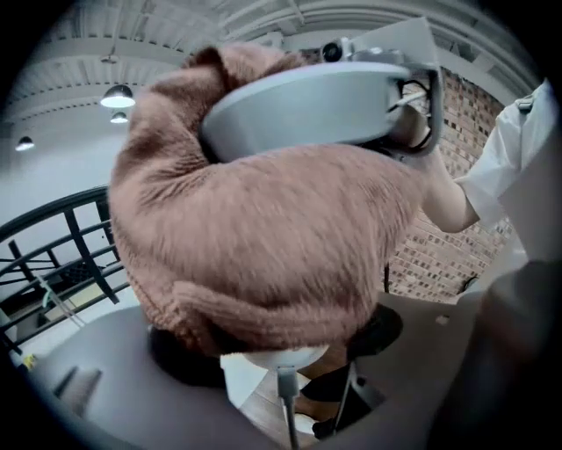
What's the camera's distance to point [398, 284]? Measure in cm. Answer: approximately 95 cm
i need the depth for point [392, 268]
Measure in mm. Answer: approximately 997 mm
